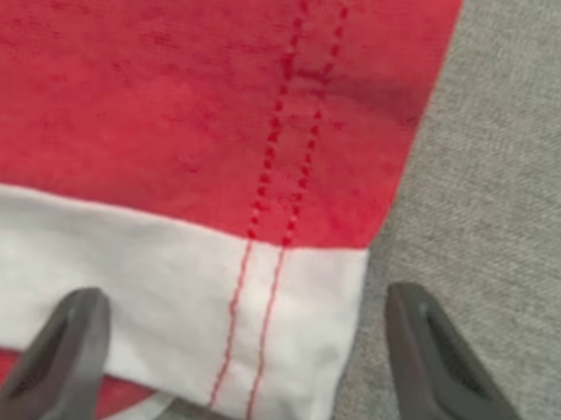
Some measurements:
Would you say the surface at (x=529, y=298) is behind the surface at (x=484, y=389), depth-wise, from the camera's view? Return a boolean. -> True
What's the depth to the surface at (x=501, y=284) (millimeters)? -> 132 mm.
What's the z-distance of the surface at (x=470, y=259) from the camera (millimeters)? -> 134 mm.
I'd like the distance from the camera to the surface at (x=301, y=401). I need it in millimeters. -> 101 mm.
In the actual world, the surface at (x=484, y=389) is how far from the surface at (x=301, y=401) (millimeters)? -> 26 mm.
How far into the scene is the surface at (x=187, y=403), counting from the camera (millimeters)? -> 115 mm.
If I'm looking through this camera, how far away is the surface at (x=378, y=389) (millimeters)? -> 120 mm.
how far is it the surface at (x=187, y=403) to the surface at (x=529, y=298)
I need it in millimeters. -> 66 mm.
